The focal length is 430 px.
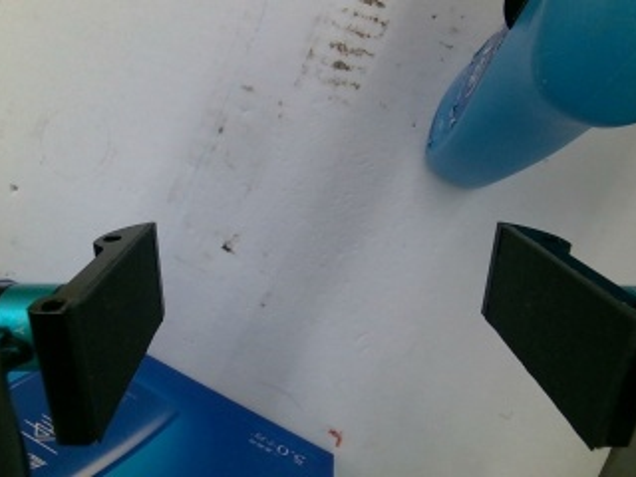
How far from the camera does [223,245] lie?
10.80 inches

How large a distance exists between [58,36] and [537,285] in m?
0.33

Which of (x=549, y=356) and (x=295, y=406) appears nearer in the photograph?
(x=549, y=356)

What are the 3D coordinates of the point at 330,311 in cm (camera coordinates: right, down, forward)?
(0.7, 4.5, 27.1)

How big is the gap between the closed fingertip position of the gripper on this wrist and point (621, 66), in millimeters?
92

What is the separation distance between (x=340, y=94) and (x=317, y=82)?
0.02 metres

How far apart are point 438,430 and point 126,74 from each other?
0.30 metres

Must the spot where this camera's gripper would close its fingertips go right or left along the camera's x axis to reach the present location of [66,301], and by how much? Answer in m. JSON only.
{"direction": "left", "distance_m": 0.042}

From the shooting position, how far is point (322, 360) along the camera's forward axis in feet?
0.89

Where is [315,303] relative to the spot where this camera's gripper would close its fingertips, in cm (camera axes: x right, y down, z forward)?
(-0.4, 3.3, 15.8)

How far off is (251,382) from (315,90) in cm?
19.0

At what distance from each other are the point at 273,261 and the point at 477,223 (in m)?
0.13

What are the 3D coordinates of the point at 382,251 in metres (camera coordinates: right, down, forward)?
(0.039, 0.008, 0.271)

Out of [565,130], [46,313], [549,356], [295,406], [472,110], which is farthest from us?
[295,406]

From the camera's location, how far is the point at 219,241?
275 millimetres

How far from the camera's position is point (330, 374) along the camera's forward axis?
0.887ft

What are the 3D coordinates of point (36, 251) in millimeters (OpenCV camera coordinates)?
(-192, 9, 279)

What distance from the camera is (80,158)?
27.9 cm

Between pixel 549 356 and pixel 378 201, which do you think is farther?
pixel 378 201

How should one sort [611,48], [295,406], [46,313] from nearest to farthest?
[46,313] → [611,48] → [295,406]

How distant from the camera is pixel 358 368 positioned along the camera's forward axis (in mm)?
270

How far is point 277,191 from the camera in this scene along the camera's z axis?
0.899 feet

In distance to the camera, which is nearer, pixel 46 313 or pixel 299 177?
pixel 46 313

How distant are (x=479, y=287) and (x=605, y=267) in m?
0.07

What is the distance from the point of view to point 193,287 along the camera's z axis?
274 mm

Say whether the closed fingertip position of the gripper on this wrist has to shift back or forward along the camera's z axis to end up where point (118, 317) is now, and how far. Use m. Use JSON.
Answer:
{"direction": "back", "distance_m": 0.033}

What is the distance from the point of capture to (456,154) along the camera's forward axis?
0.734 ft
